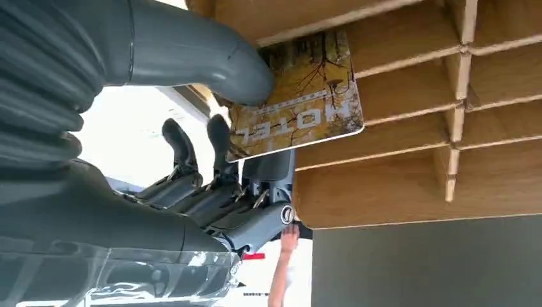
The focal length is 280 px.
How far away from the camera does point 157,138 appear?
308 millimetres

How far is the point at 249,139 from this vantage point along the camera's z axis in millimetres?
117

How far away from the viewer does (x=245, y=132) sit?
12.1 centimetres
